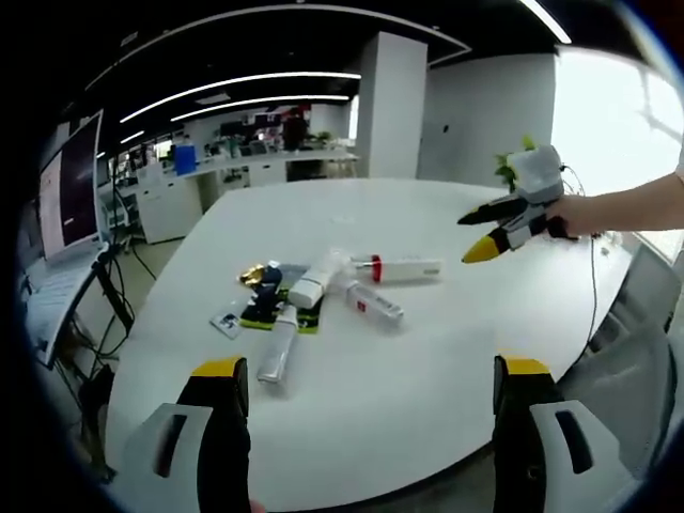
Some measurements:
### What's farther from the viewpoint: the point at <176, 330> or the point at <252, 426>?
The farther one is the point at <176, 330>.

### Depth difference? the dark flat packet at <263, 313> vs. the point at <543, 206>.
The dark flat packet at <263, 313> sits 3.1 in further back.

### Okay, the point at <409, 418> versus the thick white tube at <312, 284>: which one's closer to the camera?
The point at <409, 418> is closest.

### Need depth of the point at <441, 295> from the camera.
The point at <441, 295> sits about 14.3 in away.

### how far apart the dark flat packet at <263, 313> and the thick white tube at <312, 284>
Roughly 3.3 in in a straight line.

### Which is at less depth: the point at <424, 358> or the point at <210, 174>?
The point at <424, 358> is the nearer one.

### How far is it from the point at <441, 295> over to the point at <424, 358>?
Somewhere around 5.4 in.

